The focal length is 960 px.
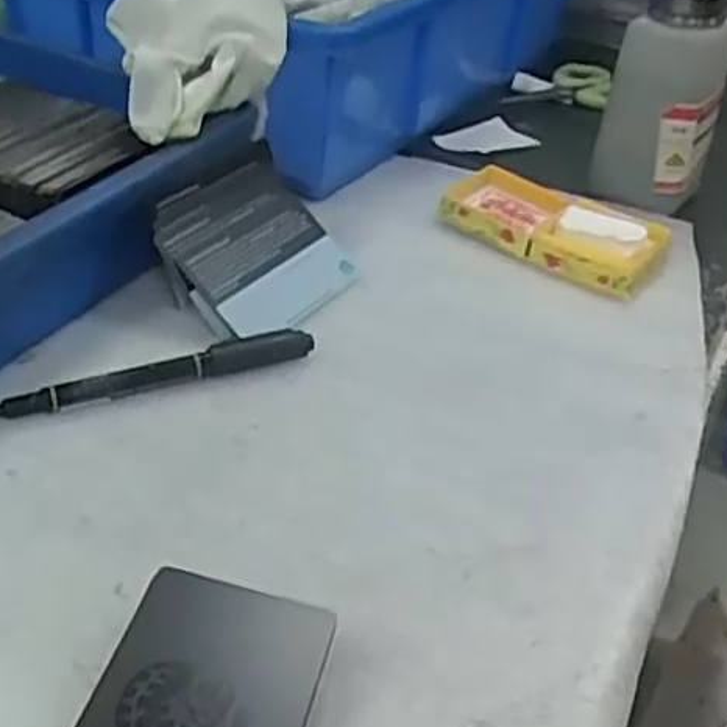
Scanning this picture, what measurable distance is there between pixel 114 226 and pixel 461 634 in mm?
211

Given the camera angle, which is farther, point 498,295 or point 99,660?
point 498,295

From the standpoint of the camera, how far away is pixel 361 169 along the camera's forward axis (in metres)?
0.554

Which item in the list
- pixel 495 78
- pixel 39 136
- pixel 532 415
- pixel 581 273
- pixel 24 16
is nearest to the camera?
pixel 532 415

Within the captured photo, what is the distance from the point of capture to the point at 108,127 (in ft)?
1.402

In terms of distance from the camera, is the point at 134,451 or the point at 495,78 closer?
the point at 134,451

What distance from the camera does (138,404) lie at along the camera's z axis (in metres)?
0.363

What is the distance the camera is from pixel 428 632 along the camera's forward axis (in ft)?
0.981

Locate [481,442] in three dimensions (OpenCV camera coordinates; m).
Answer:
(0.045, 0.030, 0.367)

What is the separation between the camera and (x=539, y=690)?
0.289 m

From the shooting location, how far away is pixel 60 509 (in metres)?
0.322

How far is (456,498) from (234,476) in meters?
0.079

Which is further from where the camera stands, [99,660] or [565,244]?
[565,244]

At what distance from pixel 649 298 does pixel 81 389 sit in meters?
0.268

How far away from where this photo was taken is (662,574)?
335 millimetres

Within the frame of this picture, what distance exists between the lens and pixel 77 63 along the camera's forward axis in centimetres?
48.6

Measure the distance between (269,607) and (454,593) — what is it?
0.068m

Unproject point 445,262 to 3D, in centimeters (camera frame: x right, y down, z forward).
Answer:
(4.1, -5.0, 47.5)

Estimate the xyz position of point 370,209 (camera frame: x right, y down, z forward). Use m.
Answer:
(0.004, -0.083, 0.511)

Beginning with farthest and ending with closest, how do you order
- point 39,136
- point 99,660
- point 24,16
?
point 24,16
point 39,136
point 99,660

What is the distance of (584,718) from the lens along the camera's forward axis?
0.286m

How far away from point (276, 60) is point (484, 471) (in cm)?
21.6

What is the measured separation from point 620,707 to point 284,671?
4.24 inches
